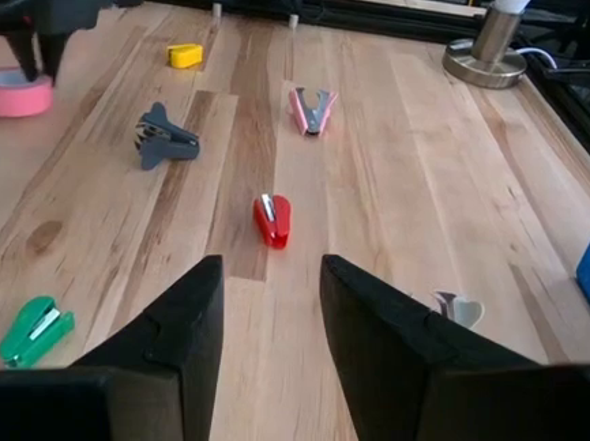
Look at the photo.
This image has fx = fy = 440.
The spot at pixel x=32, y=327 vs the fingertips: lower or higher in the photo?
Lower.
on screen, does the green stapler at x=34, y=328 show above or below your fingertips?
Below.
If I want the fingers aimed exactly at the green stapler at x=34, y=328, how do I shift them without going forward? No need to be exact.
Left 12 cm, down 9 cm.
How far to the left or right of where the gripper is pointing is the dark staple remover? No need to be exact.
Left 7 cm.
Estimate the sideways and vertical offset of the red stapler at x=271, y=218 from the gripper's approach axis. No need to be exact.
Right 2 cm, down 7 cm.
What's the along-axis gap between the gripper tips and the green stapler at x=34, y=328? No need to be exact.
10 cm.
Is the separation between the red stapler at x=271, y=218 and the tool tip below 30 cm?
Yes.
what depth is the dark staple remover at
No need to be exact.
36 cm.
